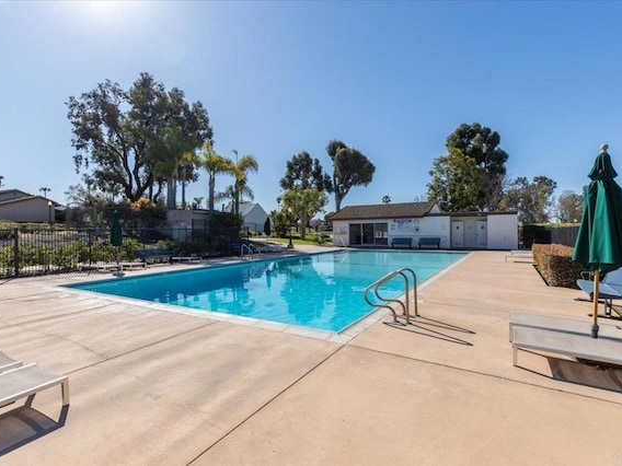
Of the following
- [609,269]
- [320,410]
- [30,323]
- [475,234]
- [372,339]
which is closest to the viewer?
[320,410]

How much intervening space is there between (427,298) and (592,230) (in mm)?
4260

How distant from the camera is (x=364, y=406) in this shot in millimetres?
2895

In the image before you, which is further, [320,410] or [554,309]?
[554,309]

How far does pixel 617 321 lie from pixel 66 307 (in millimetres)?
11164

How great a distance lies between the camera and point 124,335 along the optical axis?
5123mm

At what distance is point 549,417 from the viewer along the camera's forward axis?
105 inches

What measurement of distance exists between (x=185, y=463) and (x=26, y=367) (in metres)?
2.12

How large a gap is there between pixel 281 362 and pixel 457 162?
34.8 metres

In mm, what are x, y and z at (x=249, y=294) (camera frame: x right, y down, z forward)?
(-2118, 2135, 10751)

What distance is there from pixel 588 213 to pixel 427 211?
23.7 m

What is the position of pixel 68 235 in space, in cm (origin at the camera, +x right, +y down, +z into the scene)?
(-1198, 14, 1562)

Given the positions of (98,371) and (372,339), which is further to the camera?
(372,339)

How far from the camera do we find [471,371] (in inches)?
140

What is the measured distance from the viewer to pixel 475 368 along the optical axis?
144 inches

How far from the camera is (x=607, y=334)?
12.3 feet

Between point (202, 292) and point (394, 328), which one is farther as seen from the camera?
point (202, 292)

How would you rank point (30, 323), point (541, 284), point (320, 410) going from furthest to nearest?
point (541, 284), point (30, 323), point (320, 410)

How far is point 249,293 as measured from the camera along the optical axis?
1092 centimetres

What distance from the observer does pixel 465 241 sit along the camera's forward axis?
25.7 meters

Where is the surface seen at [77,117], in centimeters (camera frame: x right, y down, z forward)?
(-2382, -1178, 3221)

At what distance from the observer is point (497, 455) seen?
2220 mm

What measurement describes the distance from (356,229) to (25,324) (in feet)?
86.4
